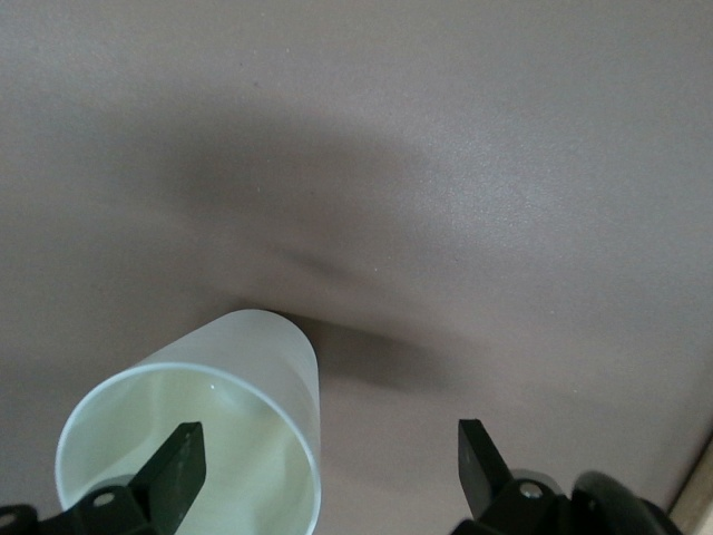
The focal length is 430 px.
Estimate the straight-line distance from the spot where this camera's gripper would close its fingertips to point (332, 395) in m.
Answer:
0.038

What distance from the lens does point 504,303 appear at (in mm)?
191

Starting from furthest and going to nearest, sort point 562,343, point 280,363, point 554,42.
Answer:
point 562,343, point 554,42, point 280,363

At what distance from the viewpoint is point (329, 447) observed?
0.682ft

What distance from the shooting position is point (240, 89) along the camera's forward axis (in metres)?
0.175

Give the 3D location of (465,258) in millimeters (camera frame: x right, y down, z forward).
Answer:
(46, -5, 188)

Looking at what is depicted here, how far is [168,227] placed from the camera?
0.187 metres

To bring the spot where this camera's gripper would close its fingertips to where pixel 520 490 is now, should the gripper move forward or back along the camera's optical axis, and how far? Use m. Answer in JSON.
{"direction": "back", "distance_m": 0.061}

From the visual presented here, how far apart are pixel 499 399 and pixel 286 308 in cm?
10.8

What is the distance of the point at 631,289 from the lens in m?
0.189

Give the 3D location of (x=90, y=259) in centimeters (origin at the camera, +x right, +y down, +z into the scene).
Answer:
(-11.9, -0.5, 19.0)

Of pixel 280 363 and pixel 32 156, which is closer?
pixel 280 363

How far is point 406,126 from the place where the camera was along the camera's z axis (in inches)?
6.96

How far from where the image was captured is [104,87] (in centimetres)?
17.5

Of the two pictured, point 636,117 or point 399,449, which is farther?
point 399,449

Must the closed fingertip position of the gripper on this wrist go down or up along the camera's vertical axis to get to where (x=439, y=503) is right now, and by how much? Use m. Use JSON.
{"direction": "down", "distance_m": 0.057}

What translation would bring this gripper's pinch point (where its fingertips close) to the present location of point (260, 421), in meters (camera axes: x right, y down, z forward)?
(-0.035, 0.011, 0.035)

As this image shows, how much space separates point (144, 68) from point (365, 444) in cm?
19.2

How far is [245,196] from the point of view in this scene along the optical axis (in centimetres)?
18.4

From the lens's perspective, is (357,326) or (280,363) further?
(357,326)

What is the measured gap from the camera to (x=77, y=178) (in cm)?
18.3

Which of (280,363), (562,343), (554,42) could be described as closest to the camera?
(280,363)

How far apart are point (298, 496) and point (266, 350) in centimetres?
4.8

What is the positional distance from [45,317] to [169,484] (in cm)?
12.4

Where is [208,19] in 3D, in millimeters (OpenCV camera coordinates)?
(-60, -99, 170)

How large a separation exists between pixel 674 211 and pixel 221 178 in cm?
19.3
